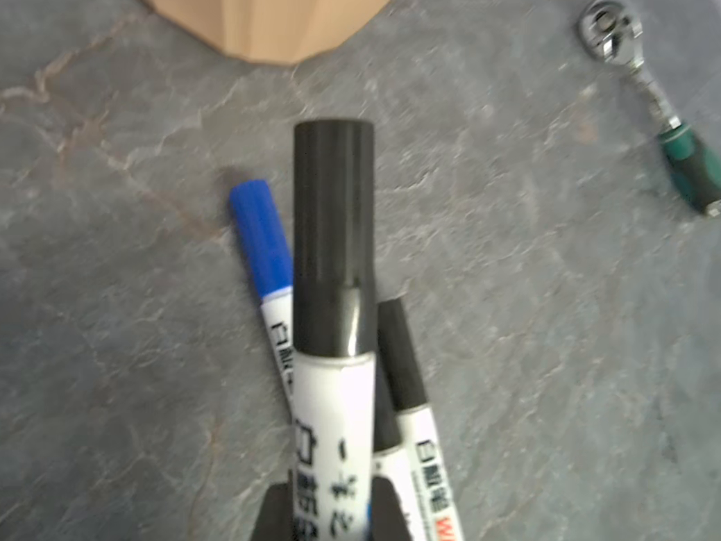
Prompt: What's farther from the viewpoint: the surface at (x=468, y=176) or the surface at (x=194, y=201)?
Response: the surface at (x=468, y=176)

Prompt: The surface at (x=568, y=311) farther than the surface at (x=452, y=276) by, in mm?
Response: 35 millimetres

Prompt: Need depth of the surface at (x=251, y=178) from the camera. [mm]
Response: 158 millimetres

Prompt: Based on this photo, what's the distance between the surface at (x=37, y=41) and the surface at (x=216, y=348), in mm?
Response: 102 millimetres

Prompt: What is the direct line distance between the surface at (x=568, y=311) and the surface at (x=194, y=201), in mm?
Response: 178 millimetres

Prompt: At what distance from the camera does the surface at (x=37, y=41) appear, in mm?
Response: 129 millimetres

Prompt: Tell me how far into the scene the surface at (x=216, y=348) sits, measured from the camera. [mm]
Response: 140 millimetres

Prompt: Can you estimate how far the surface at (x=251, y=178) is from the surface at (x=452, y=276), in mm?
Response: 91 millimetres

